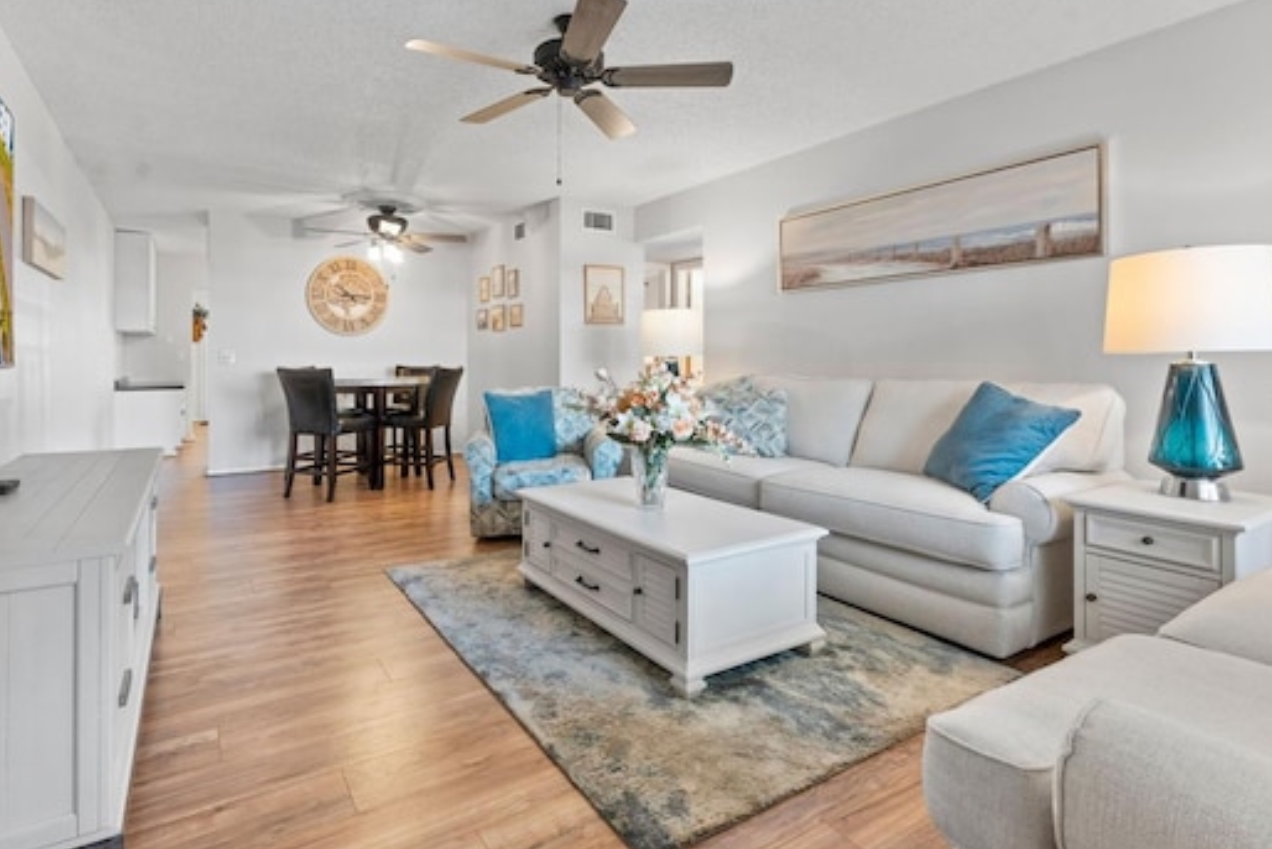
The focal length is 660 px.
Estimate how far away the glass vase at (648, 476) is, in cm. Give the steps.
Edge pixels: (649, 445), (653, 508)
Actual span ≈ 25.2 cm
Apparent span = √((653 − 649)² + (508 − 445)²) = 63 px
Depth = focal length × actual span / apparent span = 660 × 25.2 / 63 = 264.0 cm
